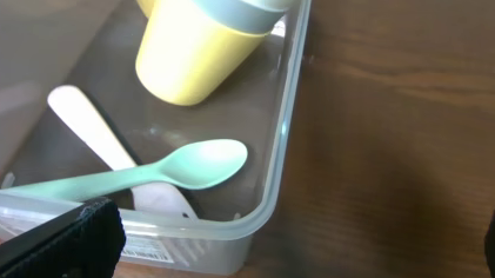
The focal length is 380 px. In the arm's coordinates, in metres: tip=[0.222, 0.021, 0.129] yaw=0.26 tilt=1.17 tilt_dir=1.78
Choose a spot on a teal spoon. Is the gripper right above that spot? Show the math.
Teal spoon: pixel (203, 163)
Going straight down, the gripper lands: below the picture
Gap right in the picture ≈ -0.051 m
Gap up in the picture ≈ 0.099 m
Picture right, in the arm's axes = (cos(yaw), sin(yaw)) = (cos(0.26), sin(0.26)) = (0.966, 0.257)
Picture up, in the arm's axes = (-sin(yaw), cos(yaw)) = (-0.257, 0.966)
Move = gap right × picture right + gap up × picture up = -0.051 × (0.966, 0.257) + 0.099 × (-0.257, 0.966) = (-0.075, 0.083) m
Goal = tip + move = (0.222, 0.021) + (-0.075, 0.083) = (0.147, 0.104) m
Length of the move = √((-0.075)² + 0.083²) = 0.112 m
Lined up (within 0.02 m)? 0.112 ≥ 0.02, so no
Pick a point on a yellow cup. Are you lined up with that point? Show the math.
Yellow cup: pixel (193, 50)
Going straight down, the gripper lands: below the picture
Gap right in the picture ≈ -0.059 m
Gap up in the picture ≈ 0.141 m
Picture right, in the arm's axes = (cos(yaw), sin(yaw)) = (cos(0.26), sin(0.26)) = (0.966, 0.257)
Picture up, in the arm's axes = (-sin(yaw), cos(yaw)) = (-0.257, 0.966)
Move = gap right × picture right + gap up × picture up = -0.059 × (0.966, 0.257) + 0.141 × (-0.257, 0.966) = (-0.093, 0.121) m
Goal = tip + move = (0.222, 0.021) + (-0.093, 0.121) = (0.129, 0.142) m
Length of the move = √((-0.093)² + 0.121²) = 0.153 m
Lined up (within 0.02 m)? 0.153 ≥ 0.02, so no
